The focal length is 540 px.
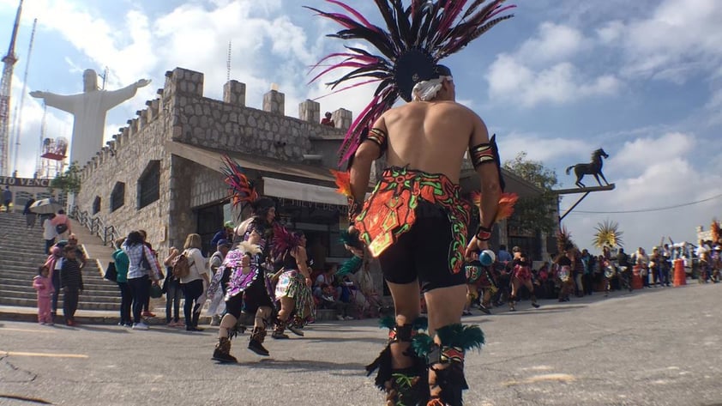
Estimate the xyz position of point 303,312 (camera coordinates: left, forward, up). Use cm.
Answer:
(66, 615, -125)

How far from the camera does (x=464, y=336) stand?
7.93 feet

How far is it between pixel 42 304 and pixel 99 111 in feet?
164

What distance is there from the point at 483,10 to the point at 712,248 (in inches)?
754

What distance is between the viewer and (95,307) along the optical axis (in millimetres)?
11945

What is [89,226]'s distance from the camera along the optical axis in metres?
27.1

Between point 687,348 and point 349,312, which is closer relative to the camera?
point 687,348

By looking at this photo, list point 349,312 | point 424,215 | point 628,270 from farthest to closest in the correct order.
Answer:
point 628,270 → point 349,312 → point 424,215

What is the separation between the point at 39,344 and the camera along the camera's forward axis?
18.9 ft

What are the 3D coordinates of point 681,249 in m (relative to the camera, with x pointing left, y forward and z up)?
(-16.03, 26.86, -2.32)

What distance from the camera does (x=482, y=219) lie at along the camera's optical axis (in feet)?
9.02

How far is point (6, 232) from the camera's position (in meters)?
19.9

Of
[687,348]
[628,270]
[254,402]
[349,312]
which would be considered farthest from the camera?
[628,270]

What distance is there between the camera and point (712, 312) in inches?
280

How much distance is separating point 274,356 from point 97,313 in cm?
701

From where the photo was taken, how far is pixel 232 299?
500cm

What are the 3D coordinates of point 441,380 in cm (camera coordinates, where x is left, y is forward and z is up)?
(-35, 235, -78)

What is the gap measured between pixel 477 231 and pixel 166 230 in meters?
13.8

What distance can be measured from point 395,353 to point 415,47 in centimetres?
185

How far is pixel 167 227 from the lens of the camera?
49.7ft

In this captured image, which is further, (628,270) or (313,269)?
(628,270)

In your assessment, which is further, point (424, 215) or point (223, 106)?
point (223, 106)

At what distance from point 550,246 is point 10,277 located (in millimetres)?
21225
